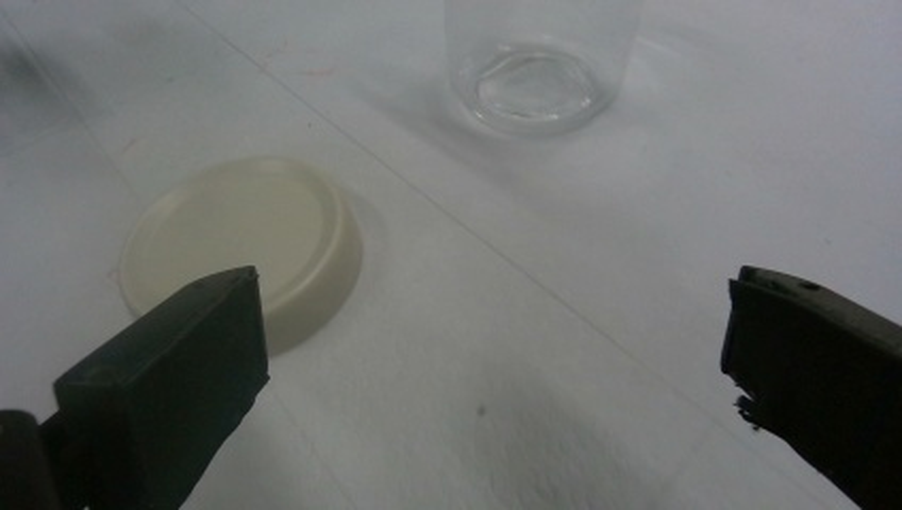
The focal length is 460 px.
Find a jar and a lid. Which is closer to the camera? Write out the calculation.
Jar: at (537, 73), depth ~ 24.7 cm
Lid: at (243, 245), depth ~ 16.6 cm
Depths: 16.6 < 24.7
Closer to the camera: lid
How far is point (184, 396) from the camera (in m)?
0.065
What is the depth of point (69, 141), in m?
0.235
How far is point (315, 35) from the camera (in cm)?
28.5
